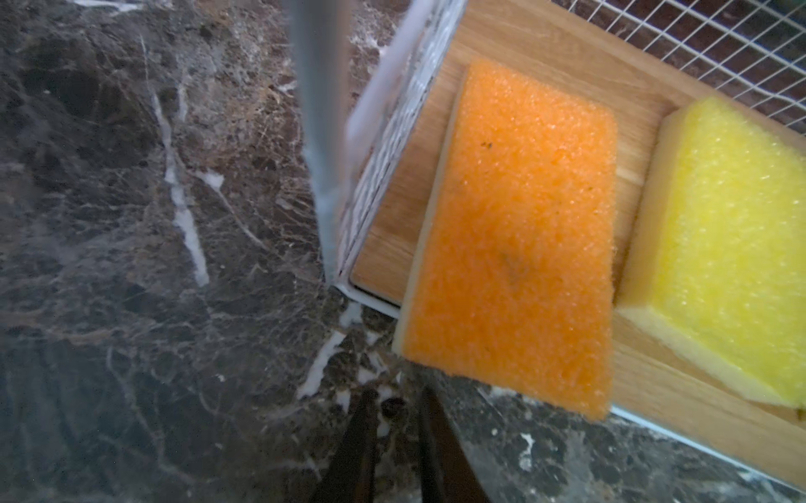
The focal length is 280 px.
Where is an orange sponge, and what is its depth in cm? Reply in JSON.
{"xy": [505, 317], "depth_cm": 9.3}
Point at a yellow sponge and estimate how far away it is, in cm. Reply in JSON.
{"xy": [712, 290], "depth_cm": 10.8}
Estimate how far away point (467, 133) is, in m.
0.109
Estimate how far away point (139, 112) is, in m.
0.123
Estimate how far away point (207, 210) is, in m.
0.117
